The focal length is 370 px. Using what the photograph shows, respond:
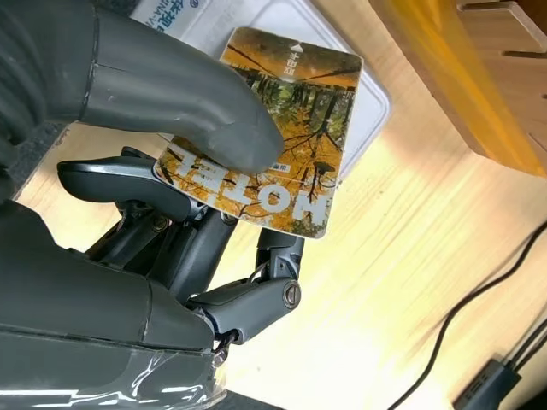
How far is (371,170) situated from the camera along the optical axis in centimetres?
25.5

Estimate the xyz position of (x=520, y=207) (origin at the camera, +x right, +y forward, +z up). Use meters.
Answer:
(0.219, 0.327, -0.002)

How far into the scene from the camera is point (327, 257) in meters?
0.266

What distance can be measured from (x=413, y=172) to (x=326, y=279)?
0.331 feet

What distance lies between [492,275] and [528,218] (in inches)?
2.41

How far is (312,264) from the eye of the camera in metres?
0.263

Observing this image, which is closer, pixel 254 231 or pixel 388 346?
pixel 254 231

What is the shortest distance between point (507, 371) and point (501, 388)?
0.022 meters

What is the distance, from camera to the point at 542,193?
33.2 cm

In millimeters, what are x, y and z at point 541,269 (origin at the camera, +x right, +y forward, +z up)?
(269, 370, -65)

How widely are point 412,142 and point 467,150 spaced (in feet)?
0.178

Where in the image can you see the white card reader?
(364, 99)

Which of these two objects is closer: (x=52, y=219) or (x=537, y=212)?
(x=52, y=219)

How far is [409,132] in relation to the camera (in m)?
0.257

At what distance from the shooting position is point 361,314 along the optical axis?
29.6 centimetres

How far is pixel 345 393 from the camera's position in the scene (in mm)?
319

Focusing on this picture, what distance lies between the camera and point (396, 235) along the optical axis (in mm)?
283

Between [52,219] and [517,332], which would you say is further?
[517,332]
